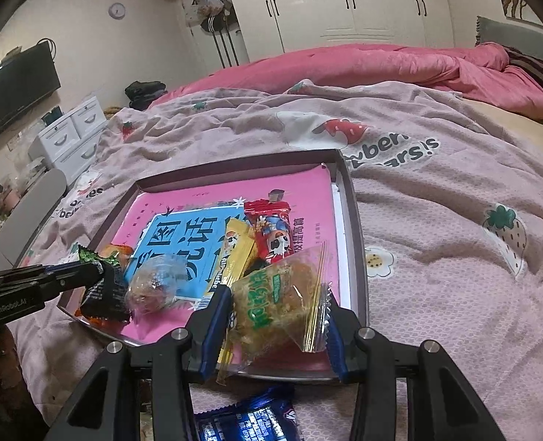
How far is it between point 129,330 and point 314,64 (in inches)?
27.77

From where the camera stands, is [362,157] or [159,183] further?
[159,183]

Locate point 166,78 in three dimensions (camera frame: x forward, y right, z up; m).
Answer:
(2.137, -1.274, 1.742)

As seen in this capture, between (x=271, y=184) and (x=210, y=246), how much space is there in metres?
0.101

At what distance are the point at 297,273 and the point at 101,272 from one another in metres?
0.175

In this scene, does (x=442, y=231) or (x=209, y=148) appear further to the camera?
(x=209, y=148)

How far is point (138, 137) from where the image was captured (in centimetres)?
53.9

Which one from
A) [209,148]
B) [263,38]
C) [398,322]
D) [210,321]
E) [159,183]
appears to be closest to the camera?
[210,321]

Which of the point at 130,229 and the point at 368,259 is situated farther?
the point at 130,229

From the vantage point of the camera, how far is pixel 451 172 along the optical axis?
0.583 ft

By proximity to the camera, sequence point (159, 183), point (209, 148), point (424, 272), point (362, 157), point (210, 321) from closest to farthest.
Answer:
1. point (210, 321)
2. point (424, 272)
3. point (362, 157)
4. point (159, 183)
5. point (209, 148)

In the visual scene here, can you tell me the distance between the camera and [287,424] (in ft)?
0.278

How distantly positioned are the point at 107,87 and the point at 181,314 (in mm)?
2269

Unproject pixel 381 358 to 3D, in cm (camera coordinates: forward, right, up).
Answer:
(6.0, 3.7, -4.6)

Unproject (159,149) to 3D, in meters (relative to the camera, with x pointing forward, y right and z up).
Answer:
(0.418, -0.235, 0.152)

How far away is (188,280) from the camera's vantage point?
0.614 ft

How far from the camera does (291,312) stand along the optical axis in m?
0.099

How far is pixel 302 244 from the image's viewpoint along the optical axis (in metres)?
0.191

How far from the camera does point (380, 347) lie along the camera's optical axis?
6.5cm

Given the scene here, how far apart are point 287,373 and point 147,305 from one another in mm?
120

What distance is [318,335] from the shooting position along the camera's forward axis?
0.094 meters

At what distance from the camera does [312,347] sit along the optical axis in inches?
3.63

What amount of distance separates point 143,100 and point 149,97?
0.214 ft
